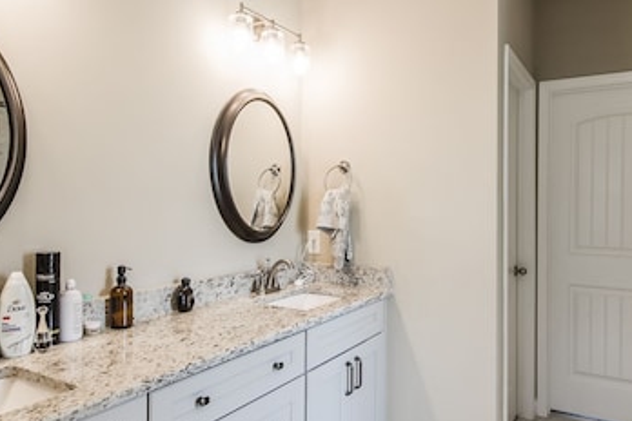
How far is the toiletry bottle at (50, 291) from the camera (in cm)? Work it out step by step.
Edge pixels: (53, 251), (53, 342)
Physical span ≈ 28.7 cm
Span in pixels = 342 - 251 = 91 px
Focal length ≈ 480 px
Distance = focal length × physical span / span in pixels = 480 × 28.7 / 91 = 151.4 cm
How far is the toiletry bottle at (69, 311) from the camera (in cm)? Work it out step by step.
Edge pixels: (71, 279), (71, 342)
Physical span ≈ 20.6 cm
Span in pixels = 342 - 279 = 63 px
Distance = focal length × physical span / span in pixels = 480 × 20.6 / 63 = 157.0 cm
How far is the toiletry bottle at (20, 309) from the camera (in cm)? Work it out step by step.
Edge pixels: (17, 271), (17, 357)
Physical span ≈ 25.0 cm
Span in pixels = 357 - 271 = 86 px
Distance = focal length × physical span / span in pixels = 480 × 25.0 / 86 = 139.5 cm
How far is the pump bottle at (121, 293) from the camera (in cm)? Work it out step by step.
Edge pixels: (120, 265), (119, 329)
Physical span ≈ 22.8 cm
Span in pixels = √((120 - 119)² + (329 - 265)²) = 64 px
Distance = focal length × physical span / span in pixels = 480 × 22.8 / 64 = 171.0 cm
